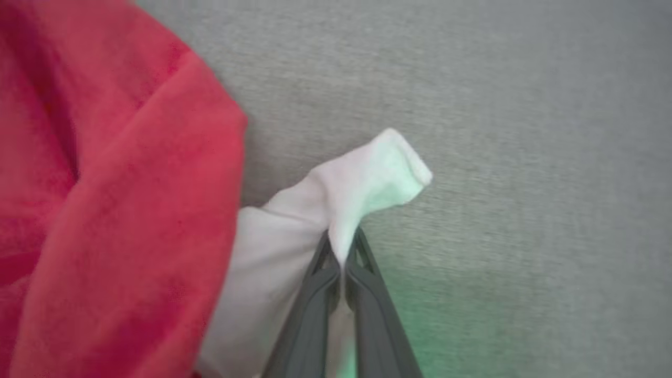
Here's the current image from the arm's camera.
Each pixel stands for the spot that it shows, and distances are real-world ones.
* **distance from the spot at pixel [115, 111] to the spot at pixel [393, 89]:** 12 centimetres
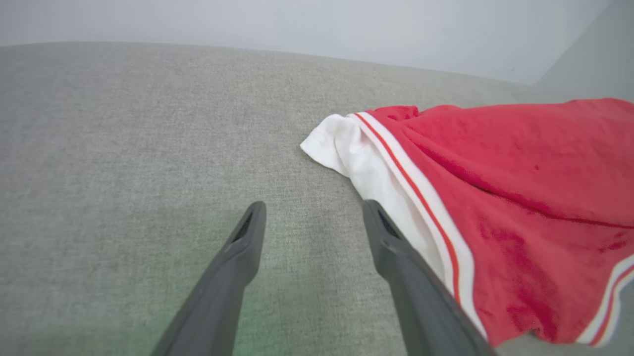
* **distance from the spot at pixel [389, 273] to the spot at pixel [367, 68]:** 25 centimetres
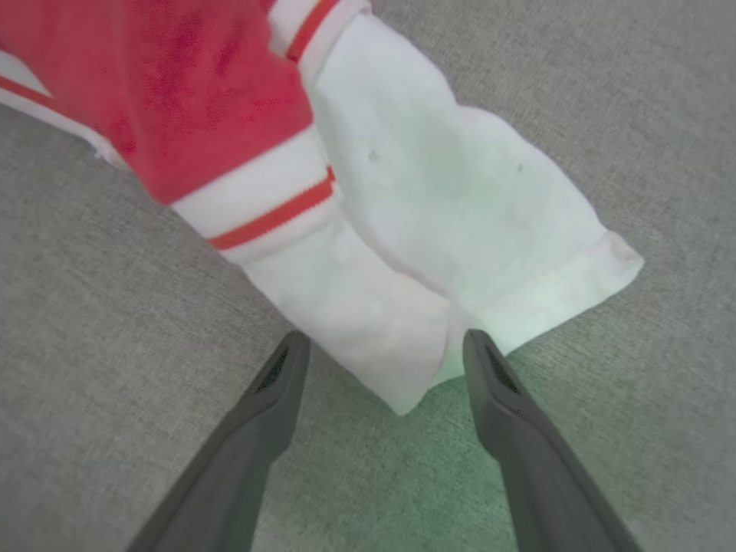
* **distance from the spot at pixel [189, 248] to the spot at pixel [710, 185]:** 20 centimetres
